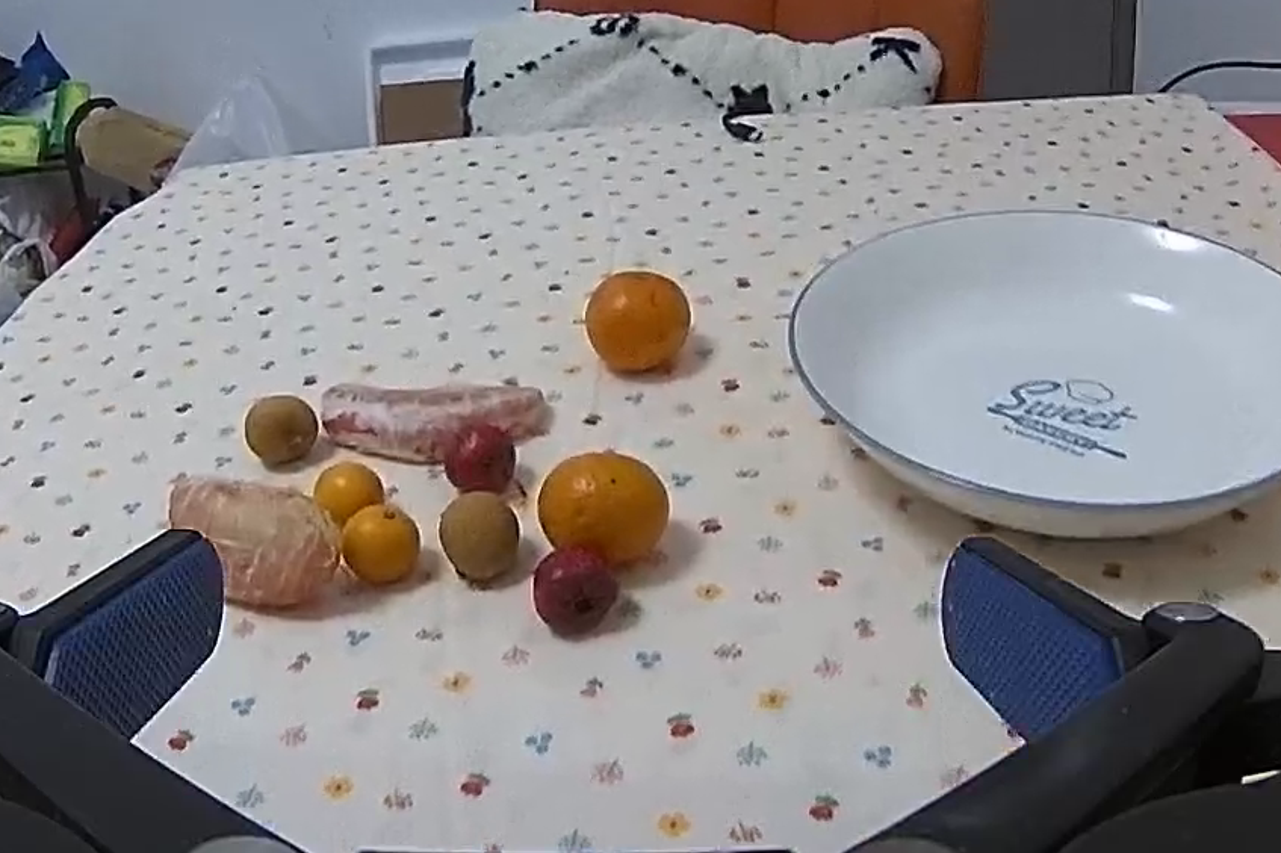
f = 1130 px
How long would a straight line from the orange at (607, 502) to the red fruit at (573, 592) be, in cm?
3.0 centimeters
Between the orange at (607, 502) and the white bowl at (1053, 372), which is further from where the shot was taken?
The white bowl
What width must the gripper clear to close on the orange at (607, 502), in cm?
4.0 centimeters
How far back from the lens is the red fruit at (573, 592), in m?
0.311 meters
